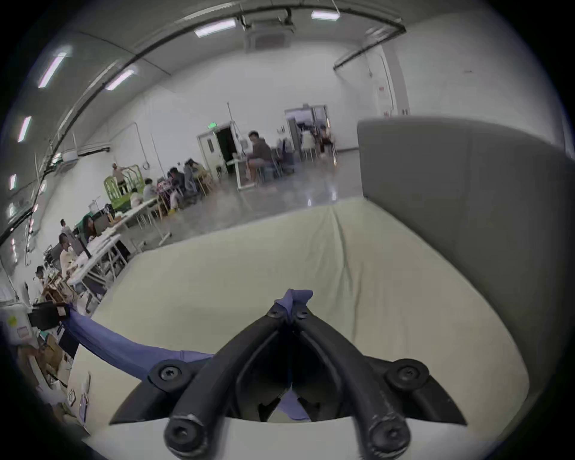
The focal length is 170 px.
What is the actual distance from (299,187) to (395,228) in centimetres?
273.4

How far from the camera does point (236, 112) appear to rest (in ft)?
16.785

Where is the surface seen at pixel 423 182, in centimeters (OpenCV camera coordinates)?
(51.6, -18.1, 49.7)

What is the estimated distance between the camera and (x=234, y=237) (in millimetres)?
975

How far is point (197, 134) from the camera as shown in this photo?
5234 millimetres

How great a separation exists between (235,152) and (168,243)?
4.812 metres

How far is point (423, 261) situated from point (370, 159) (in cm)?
60.7

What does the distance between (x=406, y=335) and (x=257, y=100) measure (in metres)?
7.015

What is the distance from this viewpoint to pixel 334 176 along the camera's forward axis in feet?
11.413

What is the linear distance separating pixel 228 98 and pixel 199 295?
268.93 inches

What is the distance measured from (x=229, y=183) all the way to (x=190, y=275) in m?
5.132

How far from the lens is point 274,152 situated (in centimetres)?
391.1

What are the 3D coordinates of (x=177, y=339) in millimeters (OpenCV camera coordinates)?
(-385, 382, 431)

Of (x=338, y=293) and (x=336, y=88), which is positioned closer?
(x=338, y=293)

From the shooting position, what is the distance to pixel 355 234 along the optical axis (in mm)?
741

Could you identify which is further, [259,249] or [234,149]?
[234,149]

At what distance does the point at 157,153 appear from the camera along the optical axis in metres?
5.137

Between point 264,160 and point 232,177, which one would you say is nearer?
point 264,160

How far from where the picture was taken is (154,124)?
4543mm

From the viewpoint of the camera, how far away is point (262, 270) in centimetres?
67.9

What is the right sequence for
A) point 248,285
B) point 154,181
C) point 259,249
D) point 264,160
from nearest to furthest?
point 248,285, point 259,249, point 264,160, point 154,181

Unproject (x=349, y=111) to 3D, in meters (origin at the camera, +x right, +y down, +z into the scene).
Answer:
(2.542, -4.812, 5.541)

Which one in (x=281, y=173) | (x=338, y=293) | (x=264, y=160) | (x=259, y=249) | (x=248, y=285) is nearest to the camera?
(x=338, y=293)
